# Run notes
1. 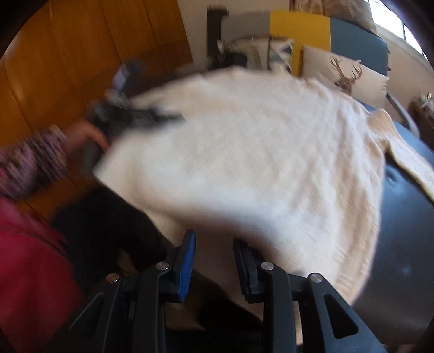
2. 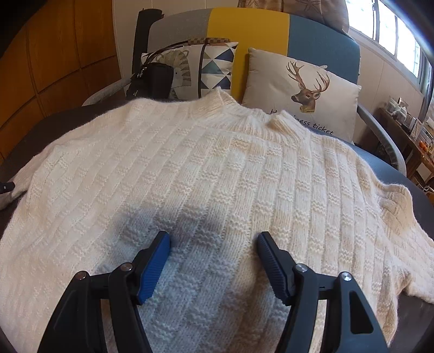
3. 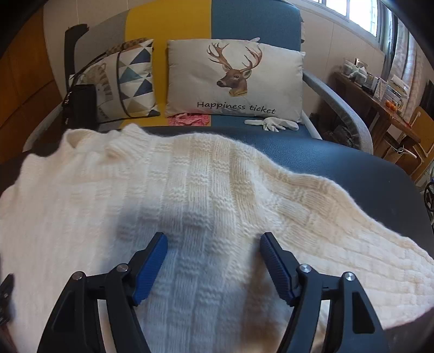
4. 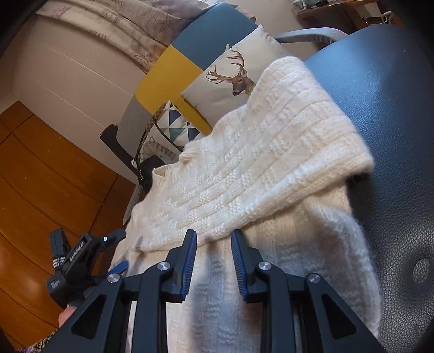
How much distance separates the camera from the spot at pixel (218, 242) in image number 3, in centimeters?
Roughly 11.4cm.
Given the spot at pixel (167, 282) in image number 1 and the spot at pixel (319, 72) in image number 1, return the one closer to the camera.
The spot at pixel (167, 282) in image number 1.
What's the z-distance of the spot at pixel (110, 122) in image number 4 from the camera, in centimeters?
Roughly 112.0cm.
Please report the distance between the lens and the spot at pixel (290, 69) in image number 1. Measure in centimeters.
Roughly 66.9cm.
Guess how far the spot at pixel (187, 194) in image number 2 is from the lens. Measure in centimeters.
Roughly 14.2cm.
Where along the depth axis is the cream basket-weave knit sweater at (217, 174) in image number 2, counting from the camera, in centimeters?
Roughly 15.6cm.
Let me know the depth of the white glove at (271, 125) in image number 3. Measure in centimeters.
Roughly 53.8cm.
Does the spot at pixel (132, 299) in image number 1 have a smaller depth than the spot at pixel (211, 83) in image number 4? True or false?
True.
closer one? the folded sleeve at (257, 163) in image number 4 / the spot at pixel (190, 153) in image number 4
The folded sleeve at (257, 163) in image number 4.
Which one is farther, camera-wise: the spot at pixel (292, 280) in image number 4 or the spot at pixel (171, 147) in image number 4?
The spot at pixel (171, 147) in image number 4.
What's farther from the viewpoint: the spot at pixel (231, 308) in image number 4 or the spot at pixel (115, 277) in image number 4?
The spot at pixel (231, 308) in image number 4.
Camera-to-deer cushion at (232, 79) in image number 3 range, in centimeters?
Roughly 46.6cm.
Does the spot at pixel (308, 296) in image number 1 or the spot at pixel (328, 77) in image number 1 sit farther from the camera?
The spot at pixel (328, 77) in image number 1.
